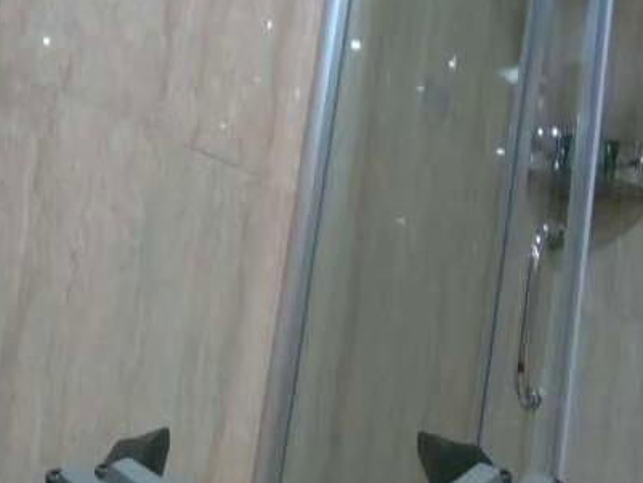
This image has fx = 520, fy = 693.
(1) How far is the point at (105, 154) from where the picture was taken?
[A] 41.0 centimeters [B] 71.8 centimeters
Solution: [B]
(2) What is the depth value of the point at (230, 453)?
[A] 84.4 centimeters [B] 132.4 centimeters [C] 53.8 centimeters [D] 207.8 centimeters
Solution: [A]
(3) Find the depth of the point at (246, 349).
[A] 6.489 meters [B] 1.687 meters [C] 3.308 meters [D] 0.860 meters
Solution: [D]
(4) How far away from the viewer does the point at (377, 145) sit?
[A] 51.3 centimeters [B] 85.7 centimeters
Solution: [B]
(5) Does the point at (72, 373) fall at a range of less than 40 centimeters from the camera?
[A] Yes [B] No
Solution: [B]
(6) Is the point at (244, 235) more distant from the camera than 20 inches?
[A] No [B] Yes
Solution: [B]
